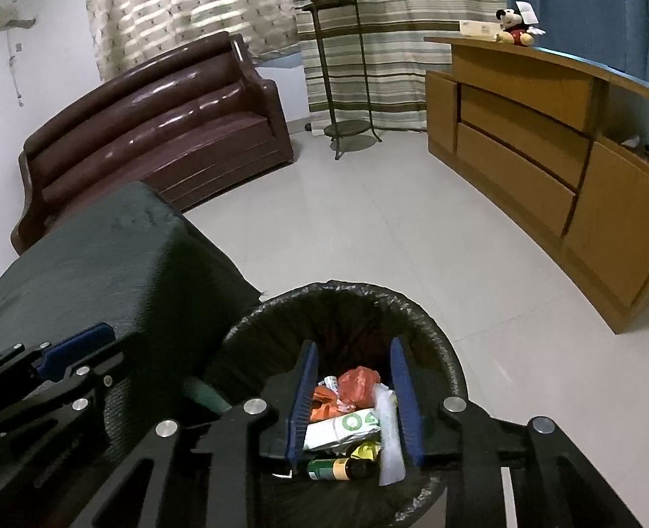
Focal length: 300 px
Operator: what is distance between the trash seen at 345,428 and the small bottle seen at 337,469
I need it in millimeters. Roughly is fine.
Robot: roughly 41 mm
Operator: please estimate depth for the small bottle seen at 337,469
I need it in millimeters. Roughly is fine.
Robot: roughly 221 mm
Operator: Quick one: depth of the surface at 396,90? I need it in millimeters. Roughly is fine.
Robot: roughly 1559 mm
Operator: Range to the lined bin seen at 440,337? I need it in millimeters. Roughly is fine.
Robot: roughly 207 mm
